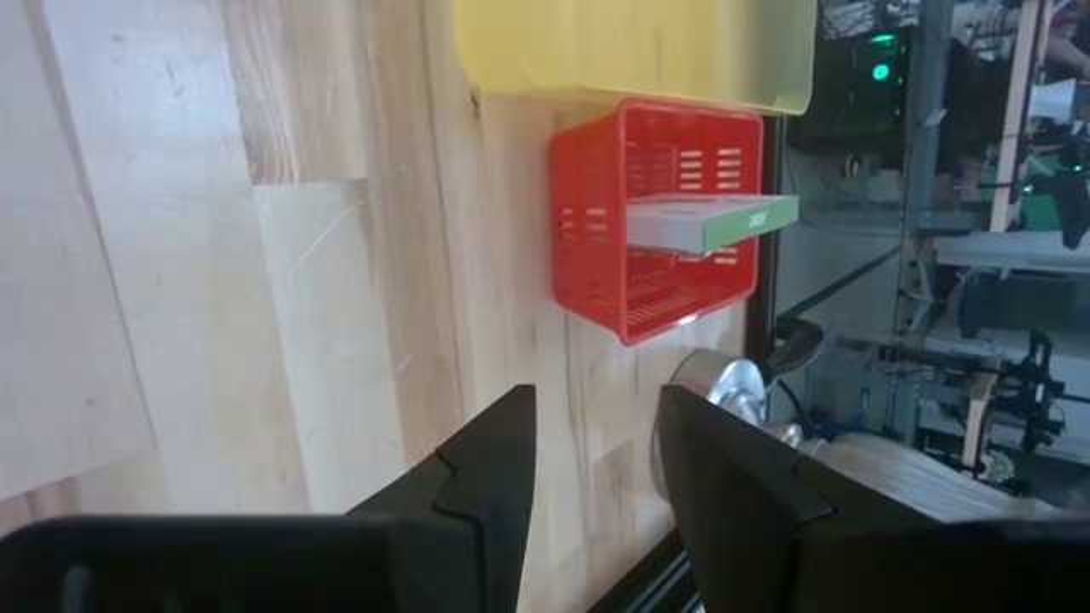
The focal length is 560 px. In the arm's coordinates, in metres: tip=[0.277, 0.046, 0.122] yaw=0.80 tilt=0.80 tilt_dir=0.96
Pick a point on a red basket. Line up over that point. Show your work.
Red basket: pixel (656, 281)
Spot straight below the gripper: (302, 295)
Error right in the picture ≈ 0.223 m
Error up in the picture ≈ -0.024 m (as if seen from straight overhead; perspective puts the point's pixel above the landing spot)
Picture right, in the arm's axes = (cos(yaw), sin(yaw)) = (cos(0.80), sin(0.80)) = (0.697, 0.717)
Picture up, in the arm's axes = (-sin(yaw), cos(yaw)) = (-0.717, 0.697)
Move = error right · picture right + error up · picture up = 0.223 · (0.697, 0.717) + (-0.024) · (-0.717, 0.697) = (0.173, 0.143) m
Target = tip + move = (0.277, 0.046) + (0.173, 0.143) = (0.450, 0.189) m
Length of the move = √(0.173² + 0.143²) = 0.224 m
Lined up before the move (within 0.02 m)? 0.224 ≥ 0.02, so no
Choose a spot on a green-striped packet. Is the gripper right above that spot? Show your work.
Green-striped packet: pixel (716, 223)
Spot straight below the gripper: (302, 295)
Error right in the picture ≈ 0.154 m
Error up in the picture ≈ 0.022 m
Picture right, in the arm's axes = (cos(yaw), sin(yaw)) = (cos(0.80), sin(0.80)) = (0.697, 0.717)
Picture up, in the arm's axes = (-sin(yaw), cos(yaw)) = (-0.717, 0.697)
Move = error right · picture right + error up · picture up = 0.154 · (0.697, 0.717) + 0.022 · (-0.717, 0.697) = (0.092, 0.126) m
Target = tip + move = (0.277, 0.046) + (0.092, 0.126) = (0.369, 0.172) m
Length of the move = √(0.092² + 0.126²) = 0.156 m
Lined up (within 0.02 m)? 0.156 ≥ 0.02, so no
